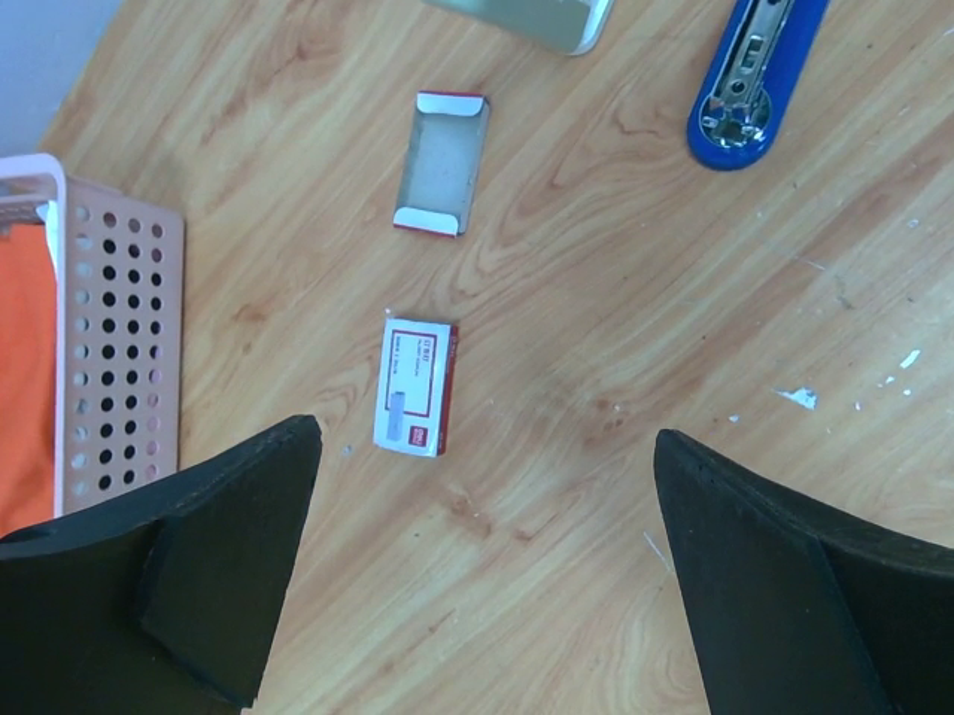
- Pick whichever of the pink plastic basket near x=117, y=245 and the white scuff near x=807, y=398 is closer to the fingertips.
- the white scuff
- Camera-to-small white box near x=419, y=350 range (cm)? Round it. Spell it out.
- thirty centimetres
- Horizontal alignment with the small white box near x=419, y=350 requires moving which way, left or right?
- left
